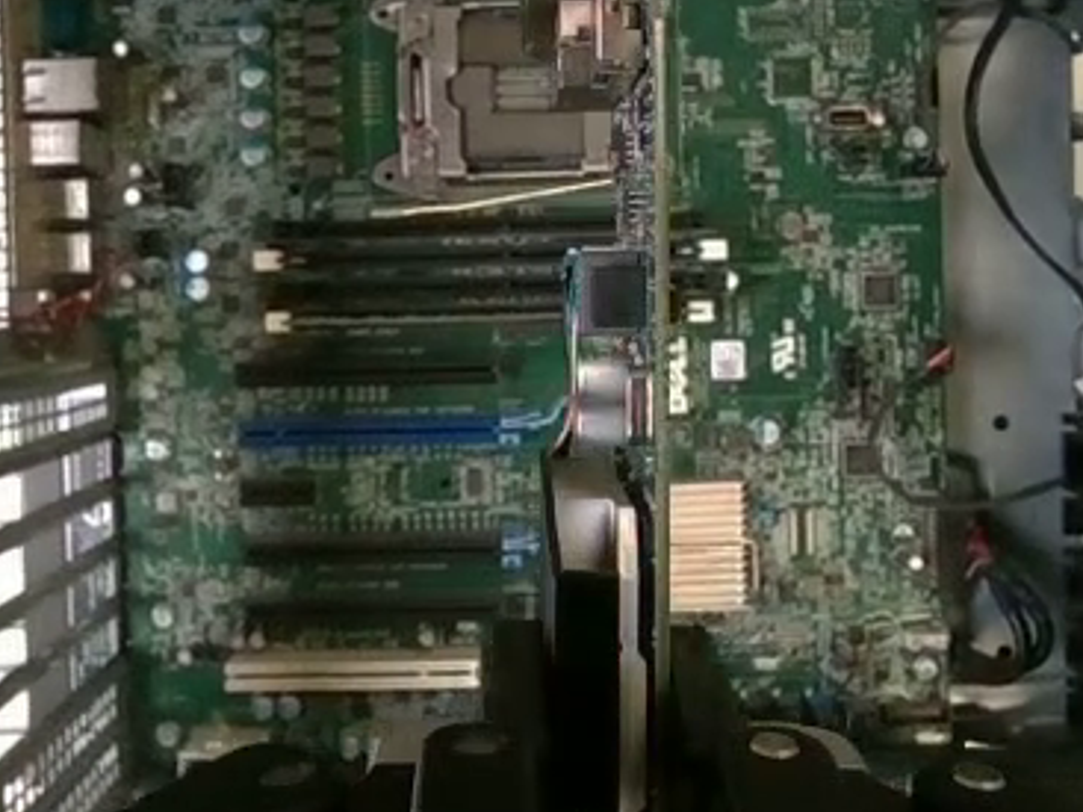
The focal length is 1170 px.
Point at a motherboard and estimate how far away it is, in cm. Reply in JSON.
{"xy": [349, 193], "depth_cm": 39.9}
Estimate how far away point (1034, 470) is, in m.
0.412
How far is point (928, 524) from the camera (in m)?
0.402
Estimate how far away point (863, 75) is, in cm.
39.8
